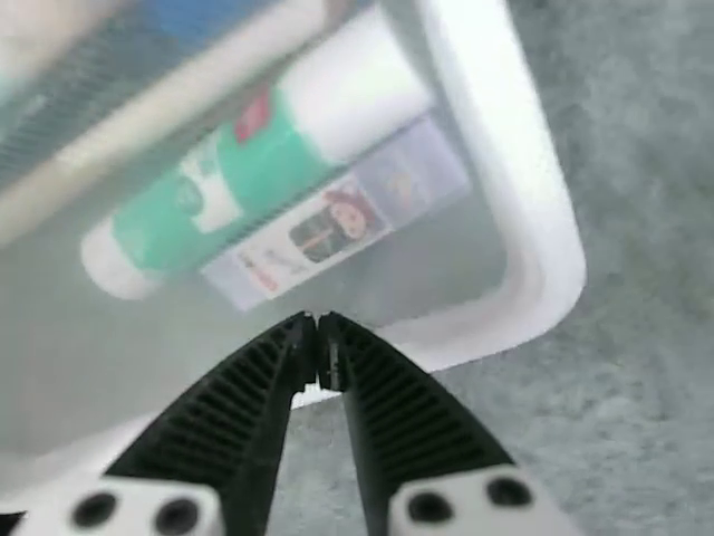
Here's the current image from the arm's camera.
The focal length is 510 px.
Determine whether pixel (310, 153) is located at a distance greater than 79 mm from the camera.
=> Yes.
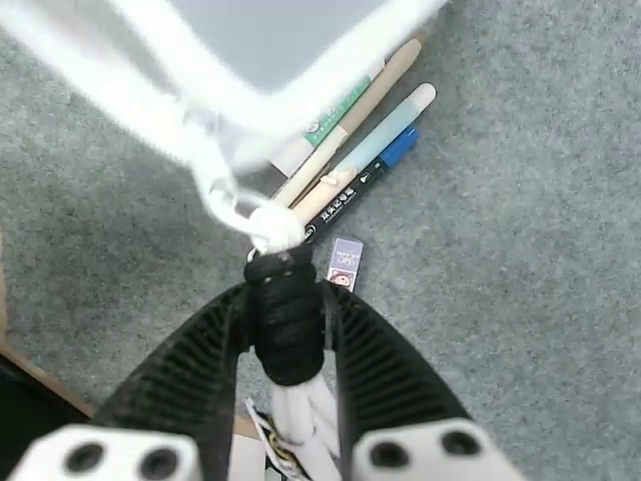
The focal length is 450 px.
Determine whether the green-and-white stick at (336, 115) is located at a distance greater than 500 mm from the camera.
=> No.
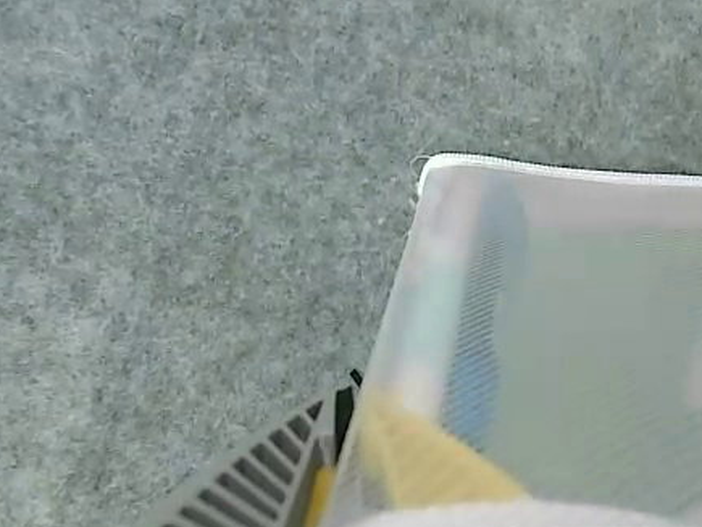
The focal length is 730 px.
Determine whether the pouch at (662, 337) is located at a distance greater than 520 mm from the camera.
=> No.
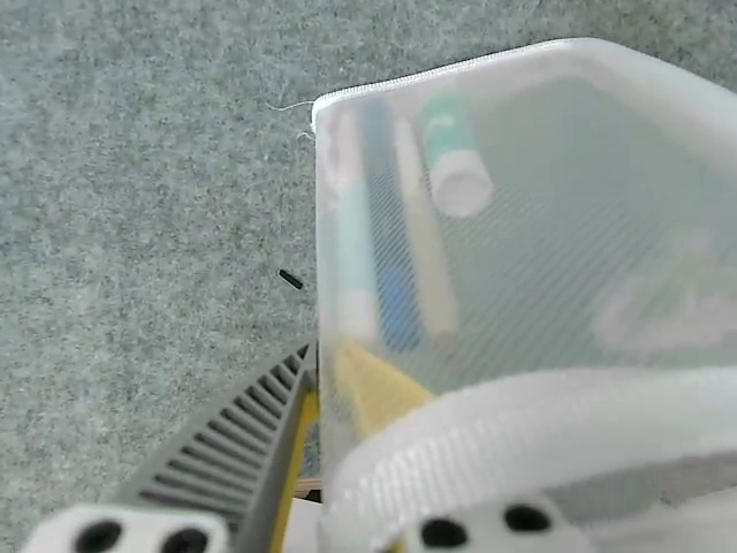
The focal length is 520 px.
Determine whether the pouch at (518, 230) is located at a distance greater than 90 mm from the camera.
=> Yes.
